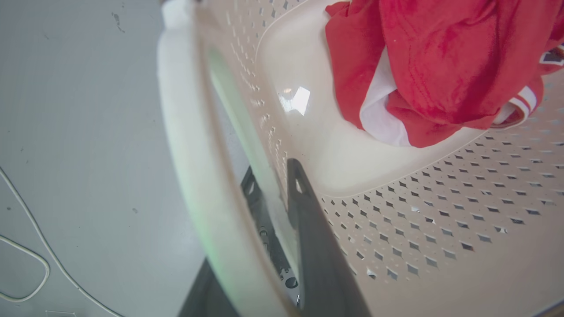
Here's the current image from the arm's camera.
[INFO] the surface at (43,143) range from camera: 444 millimetres
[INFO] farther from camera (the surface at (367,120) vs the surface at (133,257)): the surface at (133,257)
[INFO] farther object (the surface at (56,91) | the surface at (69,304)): the surface at (69,304)
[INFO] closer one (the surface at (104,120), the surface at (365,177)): the surface at (365,177)
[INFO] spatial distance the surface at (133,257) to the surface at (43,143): 323 millimetres
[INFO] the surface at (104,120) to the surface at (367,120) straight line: 520 millimetres
